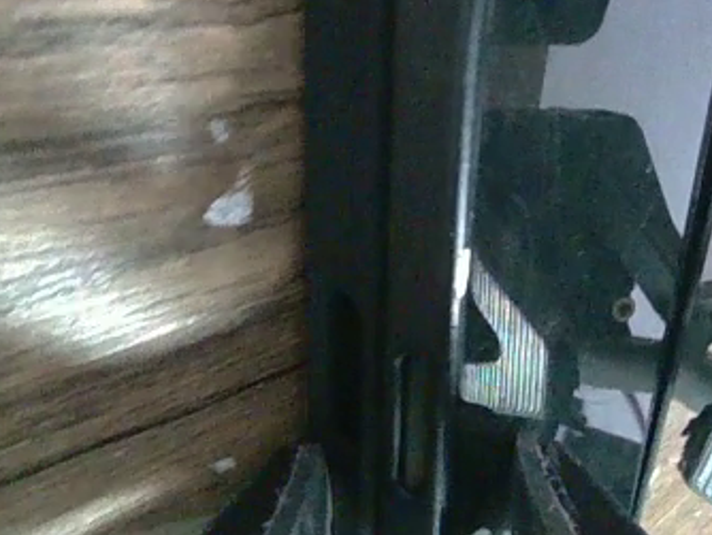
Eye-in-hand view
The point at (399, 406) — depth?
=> 89 mm.
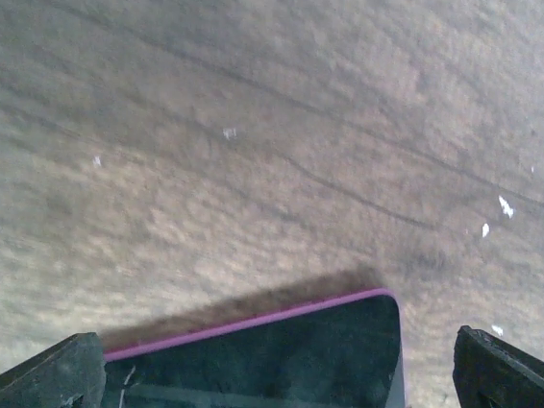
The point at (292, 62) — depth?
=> 157 mm.
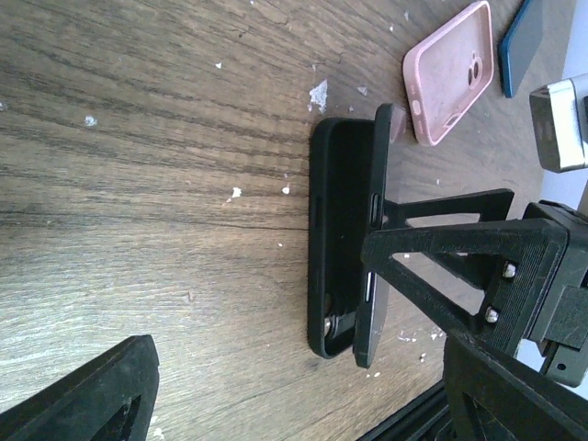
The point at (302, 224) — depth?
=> 211 mm.
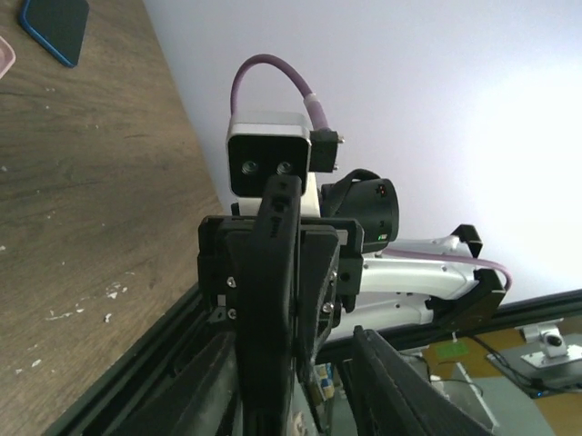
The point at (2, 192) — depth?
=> 323 mm.
